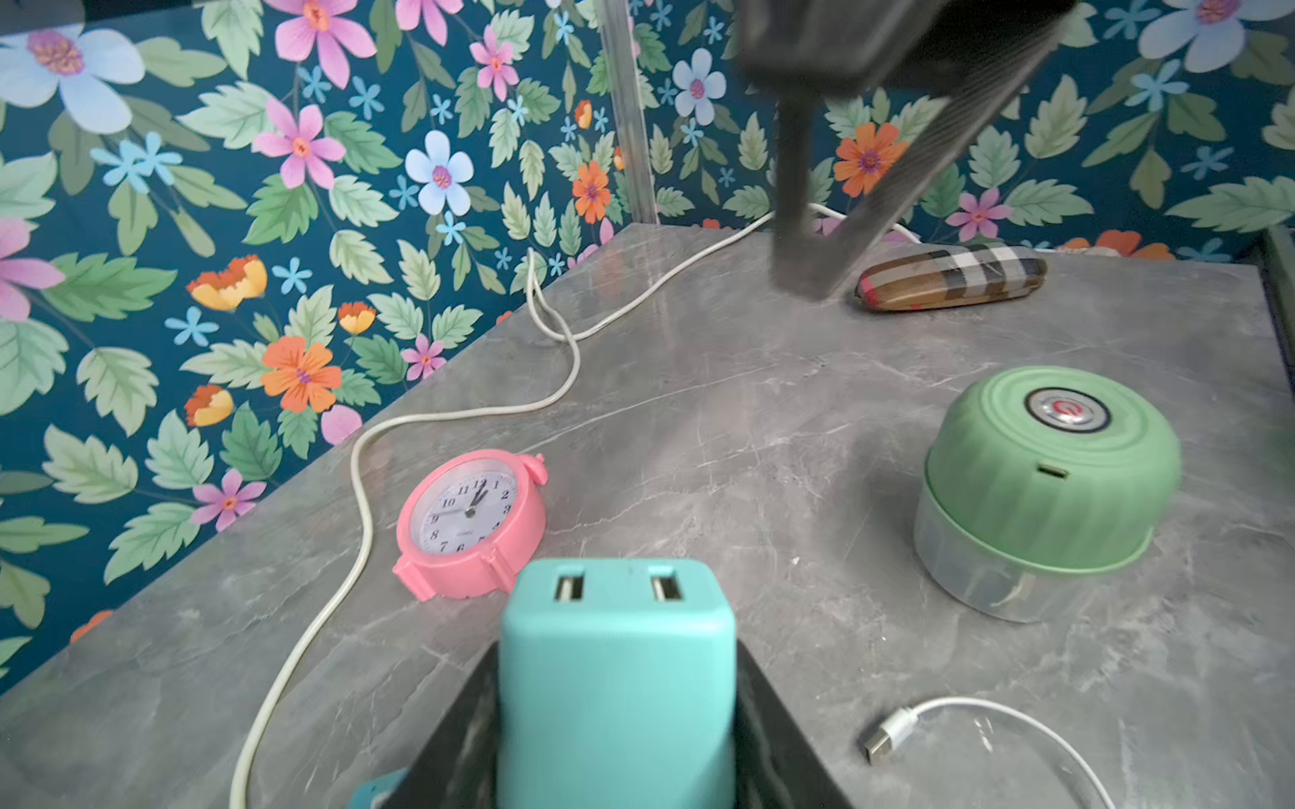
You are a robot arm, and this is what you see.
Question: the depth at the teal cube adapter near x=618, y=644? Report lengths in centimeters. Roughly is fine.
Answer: ~7 centimeters.

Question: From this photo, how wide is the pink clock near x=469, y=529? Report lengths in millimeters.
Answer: ~108 millimeters.

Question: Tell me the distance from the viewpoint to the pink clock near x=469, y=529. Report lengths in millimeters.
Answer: ~330 millimeters.

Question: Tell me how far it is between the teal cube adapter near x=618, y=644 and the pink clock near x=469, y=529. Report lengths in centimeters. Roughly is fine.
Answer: ~29 centimeters.

